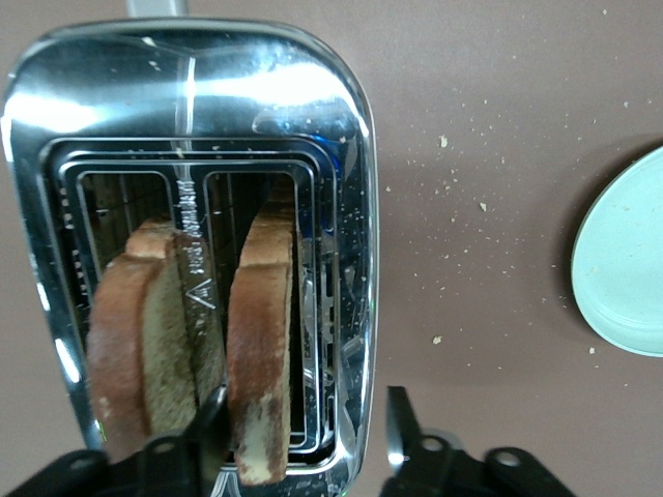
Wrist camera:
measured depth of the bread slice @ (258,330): 13.2cm
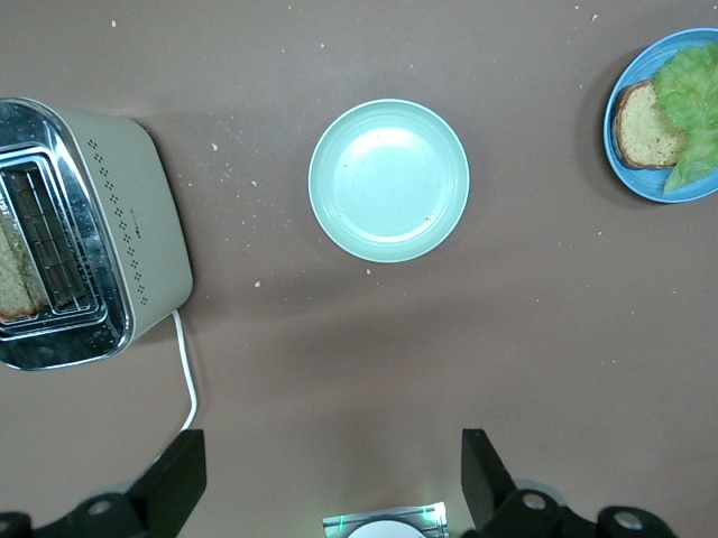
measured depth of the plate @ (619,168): 54.7cm
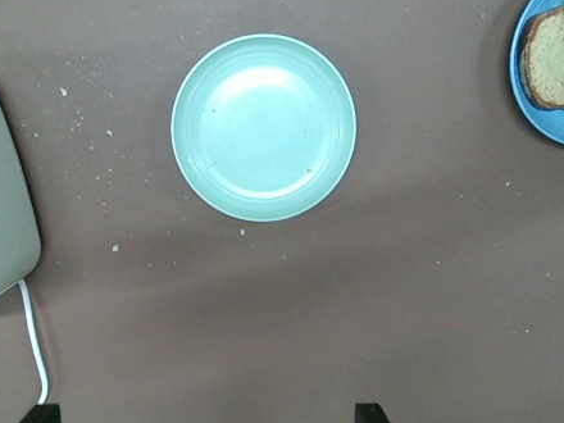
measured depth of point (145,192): 56.2cm
